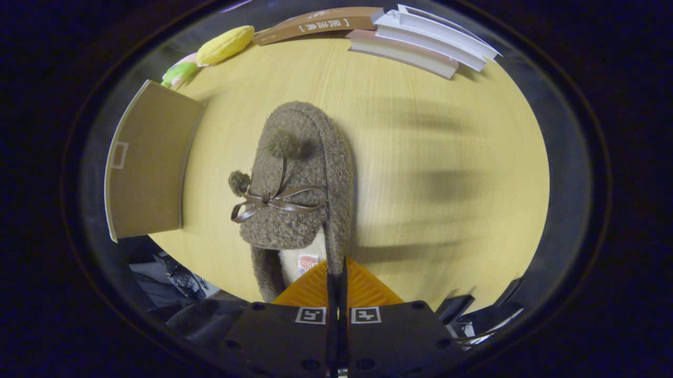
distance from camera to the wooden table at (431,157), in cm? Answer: 17.3
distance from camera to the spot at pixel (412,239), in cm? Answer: 17.3
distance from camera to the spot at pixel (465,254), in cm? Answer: 16.3
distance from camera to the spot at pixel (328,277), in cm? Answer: 11.0
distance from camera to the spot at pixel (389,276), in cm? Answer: 17.5
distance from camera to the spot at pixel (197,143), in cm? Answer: 21.2
